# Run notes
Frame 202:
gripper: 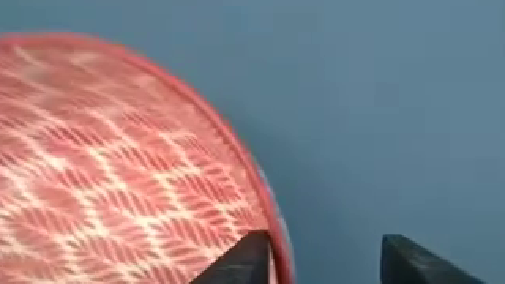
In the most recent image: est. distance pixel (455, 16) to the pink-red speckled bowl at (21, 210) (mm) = 146
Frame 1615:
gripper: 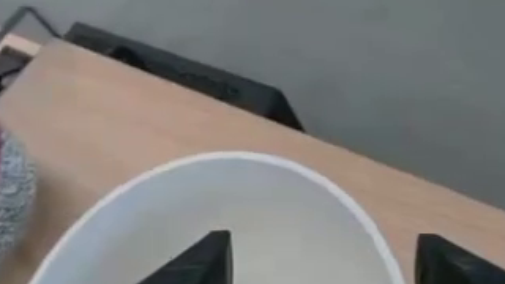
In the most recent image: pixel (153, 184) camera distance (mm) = 218
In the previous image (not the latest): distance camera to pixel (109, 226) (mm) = 153
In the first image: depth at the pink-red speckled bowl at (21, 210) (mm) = 156
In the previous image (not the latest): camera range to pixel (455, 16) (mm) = 156
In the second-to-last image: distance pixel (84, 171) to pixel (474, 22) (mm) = 127
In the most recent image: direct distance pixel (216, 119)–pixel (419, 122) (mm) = 1133
